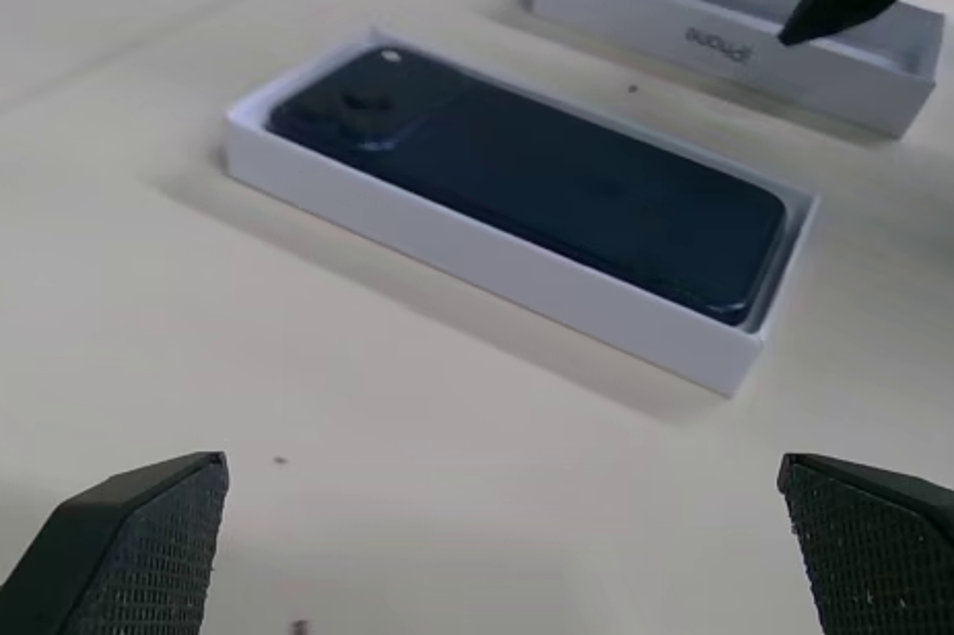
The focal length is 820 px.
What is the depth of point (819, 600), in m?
0.09
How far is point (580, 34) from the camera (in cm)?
37.4
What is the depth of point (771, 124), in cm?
33.5
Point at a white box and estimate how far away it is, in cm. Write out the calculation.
Position in the image: (474, 252)
Edge pixels: (262, 86), (774, 298)
Span in the image = sqrt((774 - 262)^2 + (298 - 86)^2) = 554 px
Actual span: about 16.8 cm
Distance = focal length * actual span / span in the image = 820 * 16.8 / 554 = 24.9 cm
